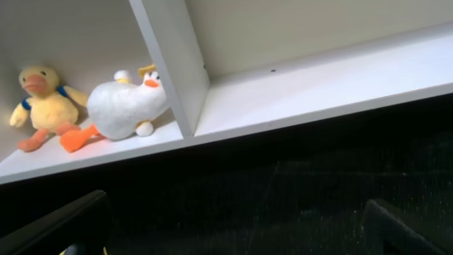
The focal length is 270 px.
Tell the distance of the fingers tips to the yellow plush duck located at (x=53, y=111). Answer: 0.428 metres.
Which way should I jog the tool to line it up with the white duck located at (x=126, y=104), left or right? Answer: Left.
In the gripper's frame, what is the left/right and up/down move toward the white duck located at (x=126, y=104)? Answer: Left: 0.145 metres, then down: 0.074 metres.
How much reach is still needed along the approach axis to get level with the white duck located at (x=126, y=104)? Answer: 0.225 metres.
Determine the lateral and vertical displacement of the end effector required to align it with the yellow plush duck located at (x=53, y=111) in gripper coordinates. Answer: Left: 0.293 metres, then down: 0.117 metres.
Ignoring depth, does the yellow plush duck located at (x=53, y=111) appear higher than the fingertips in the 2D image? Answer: Yes.
